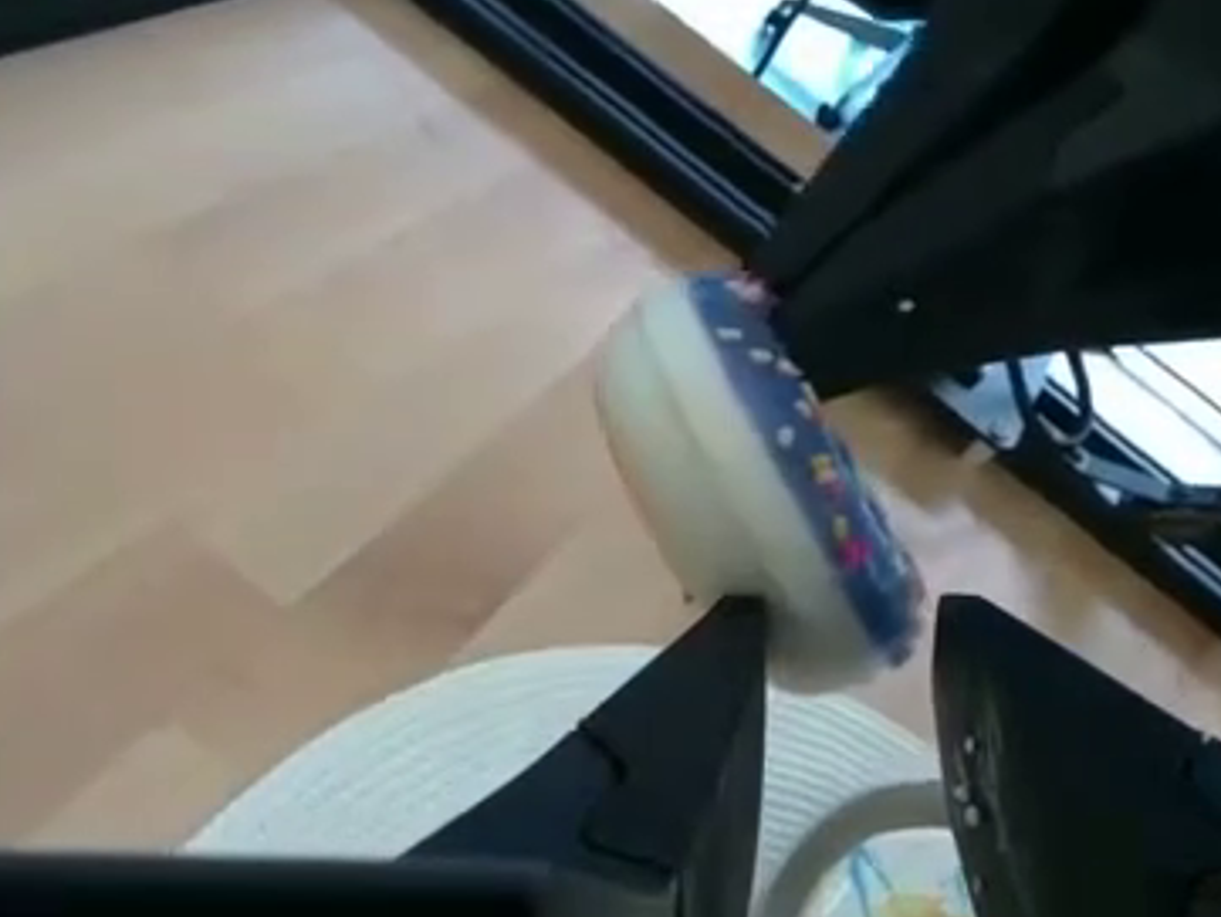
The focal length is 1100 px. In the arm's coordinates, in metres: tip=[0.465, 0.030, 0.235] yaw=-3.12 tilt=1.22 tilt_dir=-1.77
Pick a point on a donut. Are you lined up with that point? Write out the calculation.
Donut: at (762, 482)
Going straight down, the gripper lands at: (821, 647)
Offset right in the picture ≈ -0.012 m
Offset up in the picture ≈ 0.010 m
Picture right, in the arm's axes = (cos(yaw), sin(yaw)) = (cos(-3.12), sin(-3.12)) = (-1.000, -0.022)
Picture up, in the arm's axes = (-sin(yaw), cos(yaw)) = (0.022, -1.000)
Move = offset right × picture right + offset up × picture up = -0.012 × (-1.000, -0.022) + 0.010 × (0.022, -1.000) = (0.012, -0.010) m
New position = tip + move = (0.465, 0.030) + (0.012, -0.010) = (0.477, 0.020) m
Length of the move = √(0.012² + (-0.010)²) = 0.016 m
Lined up (within 0.02 m)? 0.016 < 0.02, so yes
